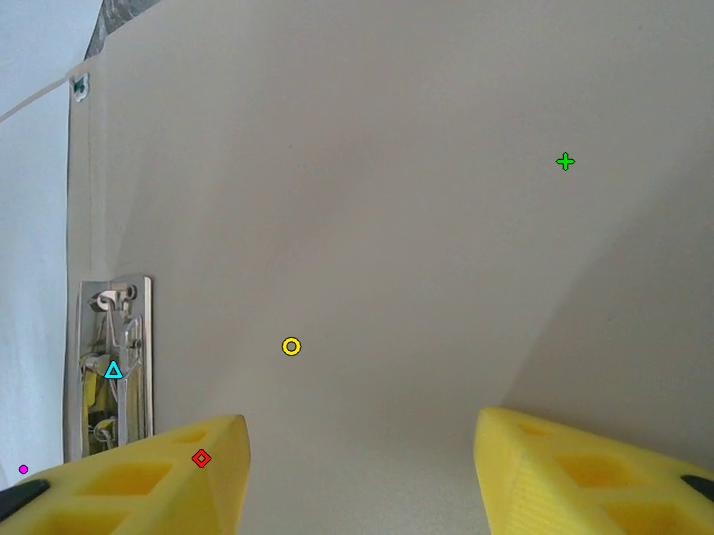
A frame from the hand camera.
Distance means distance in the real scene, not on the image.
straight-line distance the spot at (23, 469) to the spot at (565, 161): 28 cm
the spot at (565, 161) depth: 9 cm
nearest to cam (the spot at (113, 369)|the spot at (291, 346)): The spot at (291, 346)
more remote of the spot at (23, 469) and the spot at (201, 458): The spot at (23, 469)
